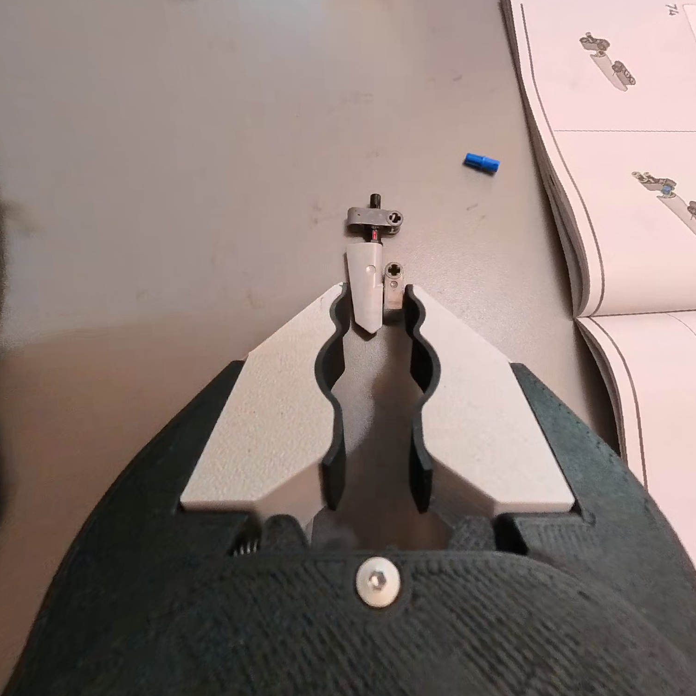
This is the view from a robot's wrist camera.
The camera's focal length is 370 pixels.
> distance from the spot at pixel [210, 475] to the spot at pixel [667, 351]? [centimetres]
about 16.1 centimetres
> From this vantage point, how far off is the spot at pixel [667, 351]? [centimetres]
about 13.4 centimetres
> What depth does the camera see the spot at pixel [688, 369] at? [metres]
about 0.131 metres
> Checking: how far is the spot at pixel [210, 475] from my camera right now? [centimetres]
about 7.1 centimetres
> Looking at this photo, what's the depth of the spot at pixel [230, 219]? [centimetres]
about 16.2 centimetres
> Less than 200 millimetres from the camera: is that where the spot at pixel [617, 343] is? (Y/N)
Y
